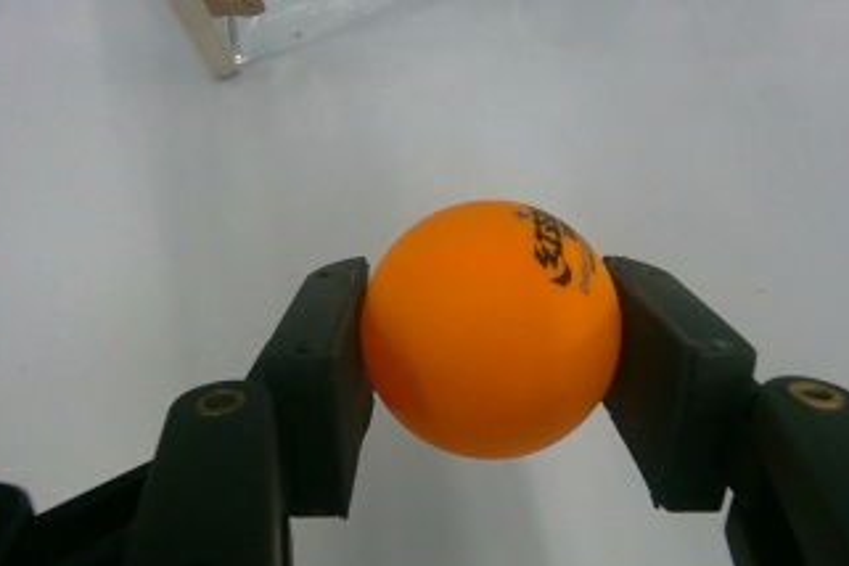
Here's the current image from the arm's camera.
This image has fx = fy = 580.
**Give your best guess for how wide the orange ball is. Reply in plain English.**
41 millimetres

